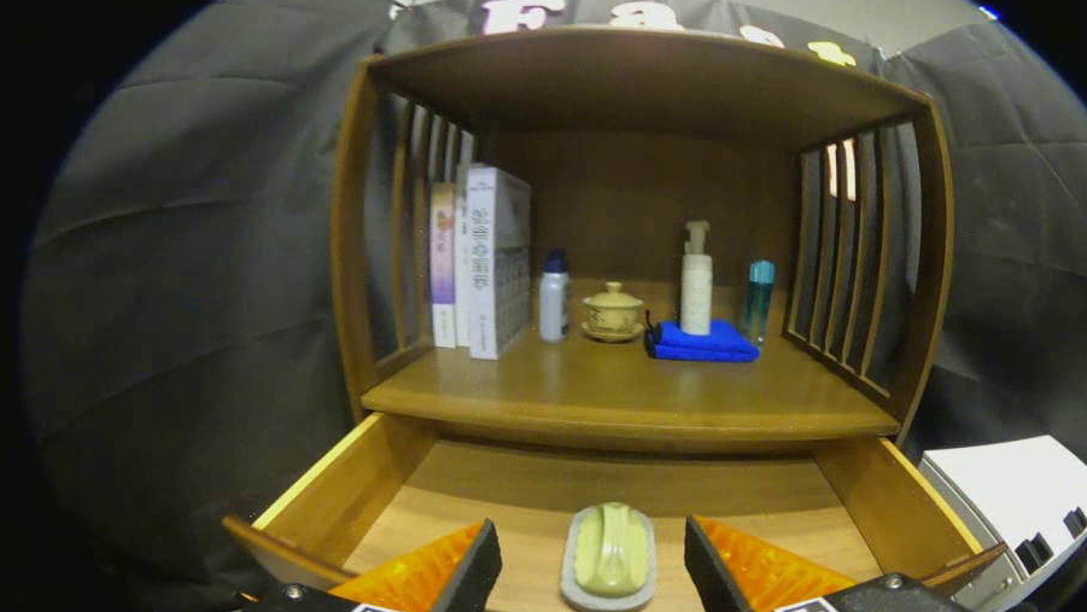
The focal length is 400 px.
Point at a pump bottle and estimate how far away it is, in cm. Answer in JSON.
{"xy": [695, 280], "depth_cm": 53.5}
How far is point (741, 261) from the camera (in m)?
0.60
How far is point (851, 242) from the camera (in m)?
0.41
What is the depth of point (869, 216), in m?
0.35
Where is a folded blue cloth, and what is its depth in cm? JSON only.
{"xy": [703, 344], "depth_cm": 49.2}
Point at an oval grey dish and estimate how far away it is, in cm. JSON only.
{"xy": [585, 596], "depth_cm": 24.1}
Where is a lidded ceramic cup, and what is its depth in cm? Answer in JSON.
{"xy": [613, 313], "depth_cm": 51.8}
